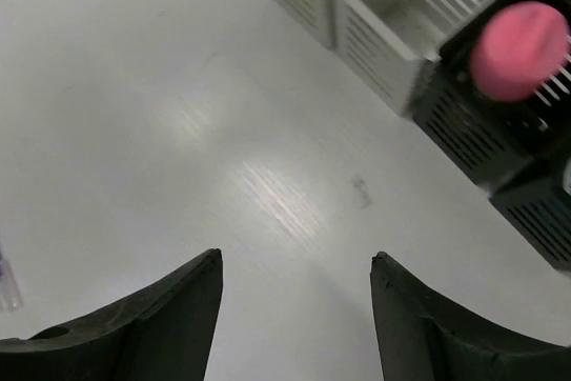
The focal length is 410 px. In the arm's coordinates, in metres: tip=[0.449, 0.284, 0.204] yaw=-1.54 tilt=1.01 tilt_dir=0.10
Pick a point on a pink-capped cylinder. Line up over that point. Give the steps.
Pink-capped cylinder: at (519, 49)
Where the gripper would land: (329, 263)
Gap right in the picture ≈ 0.103 m
Gap up in the picture ≈ 0.103 m
Picture right, in the arm's axes = (cos(yaw), sin(yaw)) = (cos(-1.54), sin(-1.54)) = (0.031, -1.000)
Picture up, in the arm's axes = (-sin(yaw), cos(yaw)) = (1.000, 0.031)
Move = gap right · picture right + gap up · picture up = 0.103 · (0.031, -1.000) + 0.103 · (1.000, 0.031) = (0.106, -0.100) m
New position = tip + move = (0.449, 0.284) + (0.106, -0.100) = (0.555, 0.184) m
Length of the move = √(0.106² + (-0.100)²) = 0.146 m
Lined up to begin with (within 0.02 m)? 0.146 ≥ 0.02, so no
